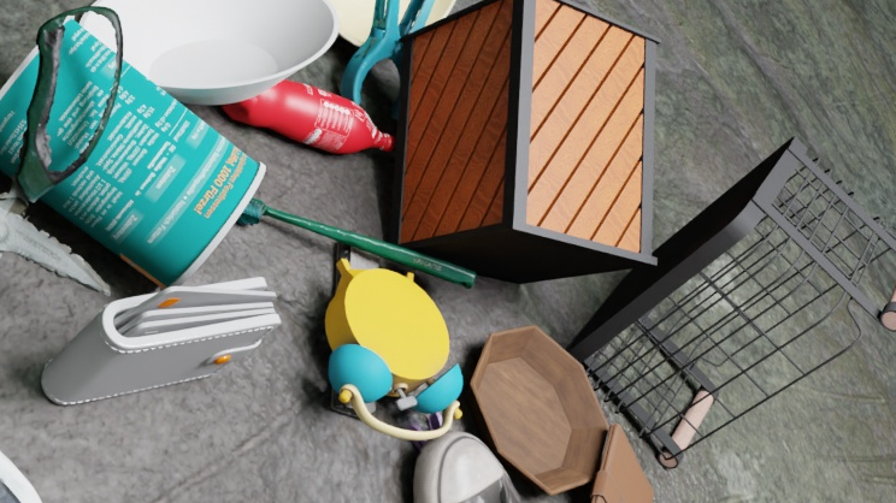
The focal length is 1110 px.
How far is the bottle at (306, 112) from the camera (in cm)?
81.6
